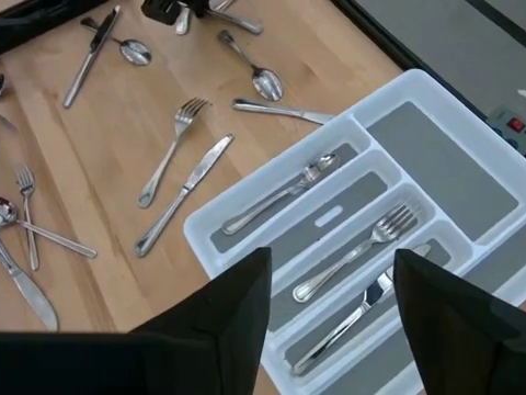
For the fingertips to be even with the thin-handled fork at <398, 219>, the arm must advance 0.320 m.
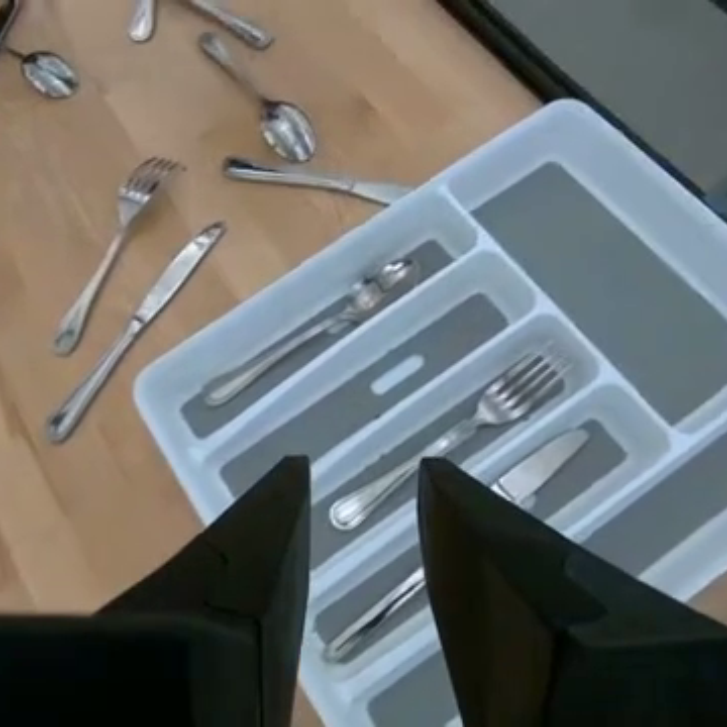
For the fingertips to be even with the table knife at <65, 417>, the arm must advance 0.351 m.
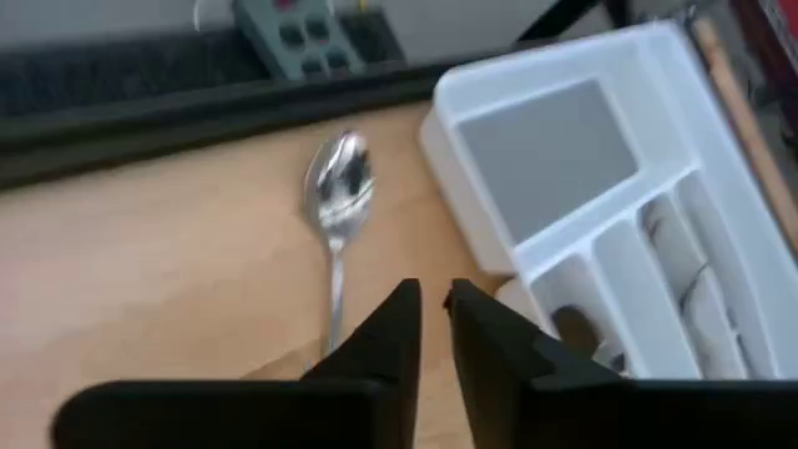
For the fingertips to be even with the spoon at <339, 180>, the arm must advance 0.132 m.
